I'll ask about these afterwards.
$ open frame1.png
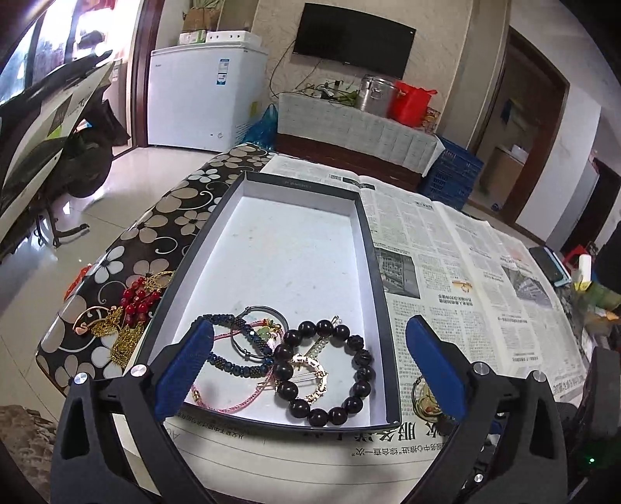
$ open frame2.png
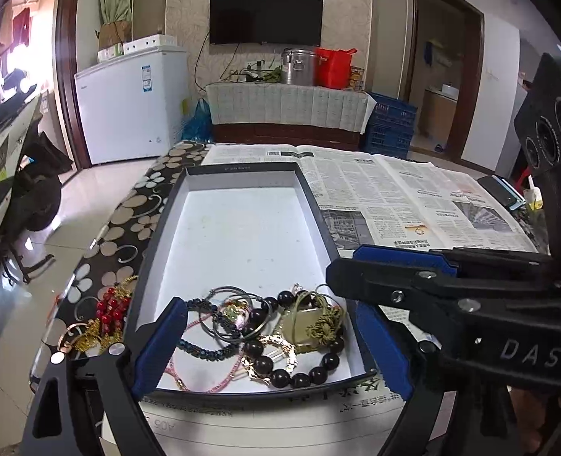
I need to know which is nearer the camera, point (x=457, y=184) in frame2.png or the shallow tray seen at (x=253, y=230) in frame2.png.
The shallow tray seen at (x=253, y=230) in frame2.png, by the look of it.
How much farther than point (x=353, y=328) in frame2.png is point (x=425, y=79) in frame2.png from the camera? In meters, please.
My estimate is 2.18 m.
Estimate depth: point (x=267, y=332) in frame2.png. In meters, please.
I'd estimate 0.18 m.
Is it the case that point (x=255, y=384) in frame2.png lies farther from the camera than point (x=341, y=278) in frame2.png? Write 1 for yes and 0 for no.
1
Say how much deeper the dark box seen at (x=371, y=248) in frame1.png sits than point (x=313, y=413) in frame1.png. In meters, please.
Approximately 0.11 m.
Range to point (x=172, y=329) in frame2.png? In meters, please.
I'd say 0.09 m.
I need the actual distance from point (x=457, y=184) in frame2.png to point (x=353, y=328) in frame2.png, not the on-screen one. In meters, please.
Around 0.54 m, point to point.
